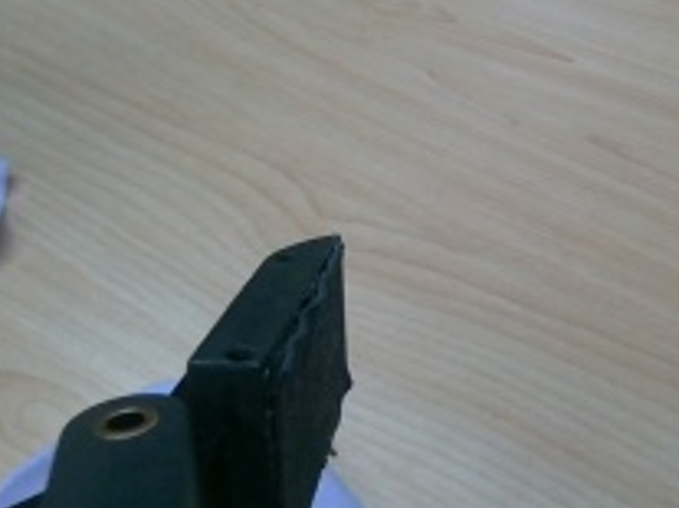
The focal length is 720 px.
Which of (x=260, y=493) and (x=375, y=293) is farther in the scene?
(x=375, y=293)

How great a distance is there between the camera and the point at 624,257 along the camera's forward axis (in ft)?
0.85

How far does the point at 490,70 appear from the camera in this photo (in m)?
0.35

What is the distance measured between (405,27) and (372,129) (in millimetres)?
90

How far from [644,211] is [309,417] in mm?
234

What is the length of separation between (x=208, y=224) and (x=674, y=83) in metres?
0.23

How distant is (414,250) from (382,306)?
2.9 centimetres

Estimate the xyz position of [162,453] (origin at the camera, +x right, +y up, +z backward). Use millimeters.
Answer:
(-15, -17, -65)

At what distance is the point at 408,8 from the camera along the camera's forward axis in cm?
39.8

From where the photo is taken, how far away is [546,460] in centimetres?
21.1

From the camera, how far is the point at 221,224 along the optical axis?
0.966ft

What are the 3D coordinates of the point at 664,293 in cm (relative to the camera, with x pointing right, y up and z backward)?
(11.9, -1.5, -24.7)

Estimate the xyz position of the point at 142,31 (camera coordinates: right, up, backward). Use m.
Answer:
(-0.103, 0.119, -0.401)

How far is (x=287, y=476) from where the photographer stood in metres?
0.07

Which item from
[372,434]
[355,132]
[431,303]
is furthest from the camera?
[355,132]

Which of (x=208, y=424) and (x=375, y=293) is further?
(x=375, y=293)

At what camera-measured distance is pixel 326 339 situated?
0.09 metres

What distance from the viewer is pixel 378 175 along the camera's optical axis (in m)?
0.31

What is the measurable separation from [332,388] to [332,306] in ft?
0.04

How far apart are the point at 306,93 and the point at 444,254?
4.87 inches

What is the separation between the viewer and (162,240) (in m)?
0.29

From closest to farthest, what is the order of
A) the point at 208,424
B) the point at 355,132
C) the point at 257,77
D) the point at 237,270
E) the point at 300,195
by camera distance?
the point at 208,424
the point at 237,270
the point at 300,195
the point at 355,132
the point at 257,77

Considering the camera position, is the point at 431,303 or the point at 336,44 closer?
the point at 431,303
